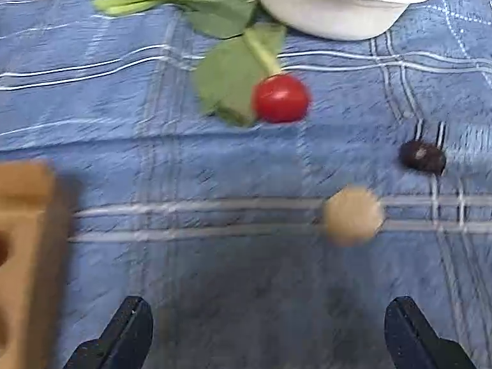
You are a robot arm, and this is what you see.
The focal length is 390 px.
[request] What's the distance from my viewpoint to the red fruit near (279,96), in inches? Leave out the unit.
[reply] 8.4
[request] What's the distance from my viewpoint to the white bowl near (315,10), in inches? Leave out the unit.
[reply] 9.6
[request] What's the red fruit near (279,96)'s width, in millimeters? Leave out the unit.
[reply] 32
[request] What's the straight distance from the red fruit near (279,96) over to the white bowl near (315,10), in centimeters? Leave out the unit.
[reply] 8.1
